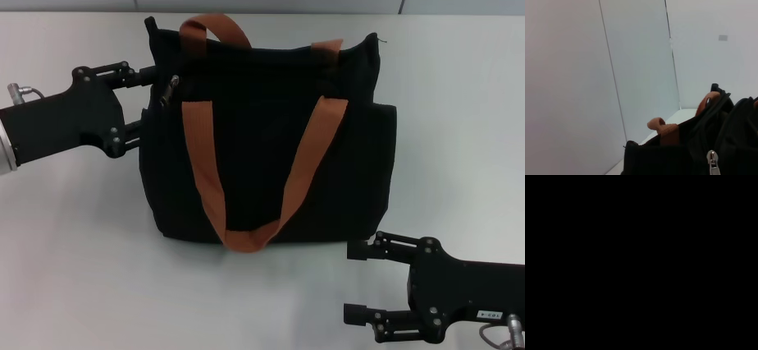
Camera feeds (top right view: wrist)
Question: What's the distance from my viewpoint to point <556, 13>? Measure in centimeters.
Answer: That's 44.6 cm.

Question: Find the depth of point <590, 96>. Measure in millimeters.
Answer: 516 mm, roughly.

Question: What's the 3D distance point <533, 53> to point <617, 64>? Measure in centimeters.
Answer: Somewhere around 24.1 cm.

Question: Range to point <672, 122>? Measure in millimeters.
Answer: 822 mm from the camera.

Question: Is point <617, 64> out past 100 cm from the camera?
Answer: No

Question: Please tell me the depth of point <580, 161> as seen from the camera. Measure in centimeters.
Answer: 48.3 cm.

